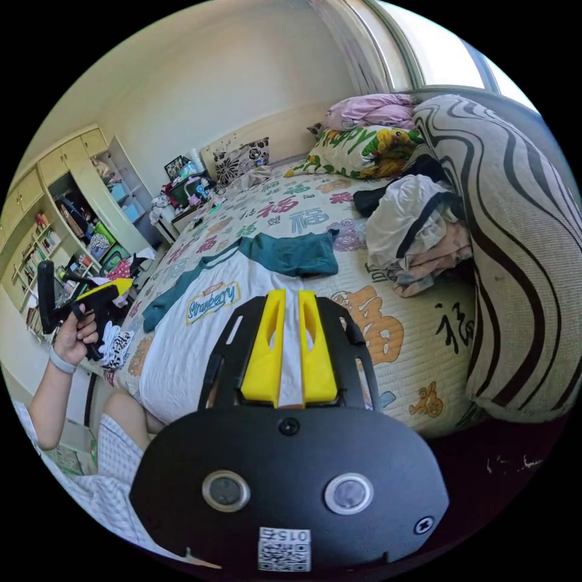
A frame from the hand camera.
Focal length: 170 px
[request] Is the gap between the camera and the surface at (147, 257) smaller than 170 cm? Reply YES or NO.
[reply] YES.
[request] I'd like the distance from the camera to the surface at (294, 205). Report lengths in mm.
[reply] 665
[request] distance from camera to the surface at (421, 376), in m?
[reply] 0.192
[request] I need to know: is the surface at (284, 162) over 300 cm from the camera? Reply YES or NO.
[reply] NO.
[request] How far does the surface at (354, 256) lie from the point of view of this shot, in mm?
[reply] 384
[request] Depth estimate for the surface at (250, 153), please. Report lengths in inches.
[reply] 50.7
